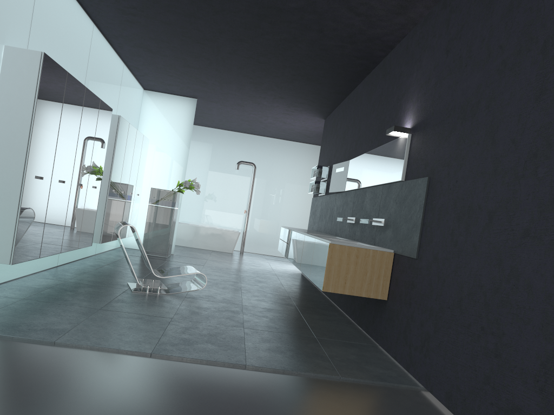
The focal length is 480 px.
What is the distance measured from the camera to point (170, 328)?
477cm

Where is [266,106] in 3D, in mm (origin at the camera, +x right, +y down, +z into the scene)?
(-246, -2608, 11181)

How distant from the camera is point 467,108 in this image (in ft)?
13.3

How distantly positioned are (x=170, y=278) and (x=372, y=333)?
3646 mm

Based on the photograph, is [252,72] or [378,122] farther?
[252,72]

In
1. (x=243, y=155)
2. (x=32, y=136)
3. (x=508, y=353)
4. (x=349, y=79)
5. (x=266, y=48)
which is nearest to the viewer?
(x=508, y=353)

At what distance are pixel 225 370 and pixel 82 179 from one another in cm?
410

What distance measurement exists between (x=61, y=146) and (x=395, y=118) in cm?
411

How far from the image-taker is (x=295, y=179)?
1553 centimetres

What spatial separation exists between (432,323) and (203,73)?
271 inches

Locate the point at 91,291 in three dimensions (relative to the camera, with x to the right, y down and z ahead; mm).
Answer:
(-2292, 911, 5934)

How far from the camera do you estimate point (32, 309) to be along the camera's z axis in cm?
470

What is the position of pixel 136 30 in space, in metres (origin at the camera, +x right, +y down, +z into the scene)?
(-2.17, -2.90, 7.41)

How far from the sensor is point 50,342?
3.84 m

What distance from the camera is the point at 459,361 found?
357cm

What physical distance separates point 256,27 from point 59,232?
12.4 ft

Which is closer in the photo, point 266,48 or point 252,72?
point 266,48

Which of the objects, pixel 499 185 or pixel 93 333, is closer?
pixel 499 185

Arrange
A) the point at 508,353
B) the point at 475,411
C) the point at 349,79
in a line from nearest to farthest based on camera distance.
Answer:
the point at 508,353, the point at 475,411, the point at 349,79

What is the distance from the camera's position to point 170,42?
7752 mm

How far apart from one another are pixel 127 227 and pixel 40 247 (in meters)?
4.43

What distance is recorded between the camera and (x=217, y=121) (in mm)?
14071

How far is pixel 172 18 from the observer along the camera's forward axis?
22.0ft
